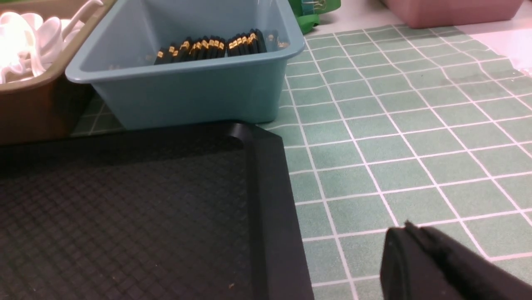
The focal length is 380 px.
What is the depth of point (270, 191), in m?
0.290
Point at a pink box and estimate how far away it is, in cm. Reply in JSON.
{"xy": [425, 13], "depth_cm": 52.5}
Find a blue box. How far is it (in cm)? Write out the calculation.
Position in the image: (218, 88)
Edges: (69, 64), (286, 64)
Span in the image = 286 - 69 = 217 px
Real span ≈ 20.9 cm
Depth = focal length · real span / span in the image = 380 · 20.9 / 217 = 36.6 cm
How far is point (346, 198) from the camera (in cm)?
30.7
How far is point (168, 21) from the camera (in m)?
0.587
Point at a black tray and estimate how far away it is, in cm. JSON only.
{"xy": [148, 213], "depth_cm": 31.6}
